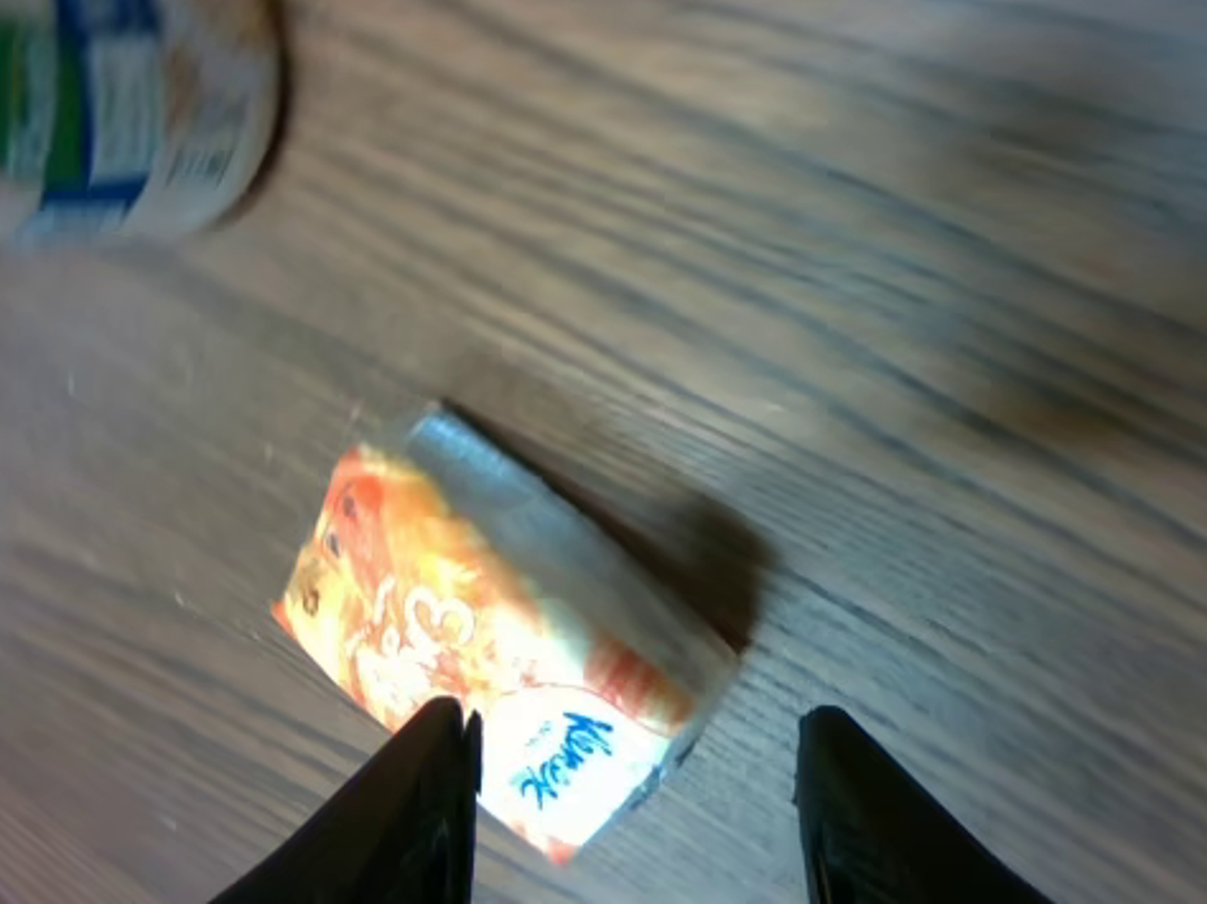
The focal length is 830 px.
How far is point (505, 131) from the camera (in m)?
0.14
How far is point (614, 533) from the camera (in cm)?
15.4
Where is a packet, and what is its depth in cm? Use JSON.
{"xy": [469, 599], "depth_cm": 14.1}
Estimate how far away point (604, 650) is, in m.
0.14
